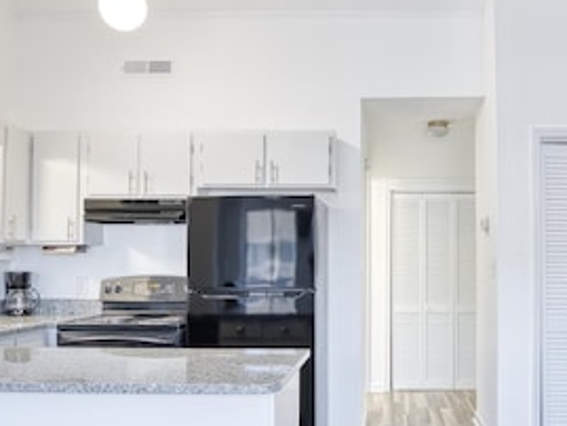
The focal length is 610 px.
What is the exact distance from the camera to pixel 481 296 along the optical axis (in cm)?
442

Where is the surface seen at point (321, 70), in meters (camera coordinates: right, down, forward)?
(0.32, -1.05, 4.63)

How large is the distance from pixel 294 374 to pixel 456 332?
4064 millimetres

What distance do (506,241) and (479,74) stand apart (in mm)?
1403

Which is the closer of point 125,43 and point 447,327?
point 125,43

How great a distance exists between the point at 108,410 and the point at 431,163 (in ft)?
14.9

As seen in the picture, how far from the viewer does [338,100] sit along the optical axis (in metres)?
4.58

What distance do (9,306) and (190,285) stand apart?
1667 mm

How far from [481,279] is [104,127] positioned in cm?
306

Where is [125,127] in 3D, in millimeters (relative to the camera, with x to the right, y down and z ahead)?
(-1123, -617, 4874)

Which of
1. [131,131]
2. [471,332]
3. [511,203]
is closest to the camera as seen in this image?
[511,203]

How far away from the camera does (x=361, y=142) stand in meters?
4.56

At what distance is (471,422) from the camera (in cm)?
465

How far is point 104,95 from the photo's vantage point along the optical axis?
4.94 meters

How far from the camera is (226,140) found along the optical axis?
14.4ft

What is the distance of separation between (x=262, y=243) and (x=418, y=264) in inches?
99.9

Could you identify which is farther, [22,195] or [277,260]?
[22,195]

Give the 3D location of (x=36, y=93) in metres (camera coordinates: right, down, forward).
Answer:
(-1.79, -0.87, 5.07)

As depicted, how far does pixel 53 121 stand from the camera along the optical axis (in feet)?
16.5

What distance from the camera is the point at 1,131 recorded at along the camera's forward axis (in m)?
4.41

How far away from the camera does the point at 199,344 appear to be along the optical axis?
3955 millimetres

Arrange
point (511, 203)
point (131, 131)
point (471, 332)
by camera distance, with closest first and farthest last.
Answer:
point (511, 203)
point (131, 131)
point (471, 332)
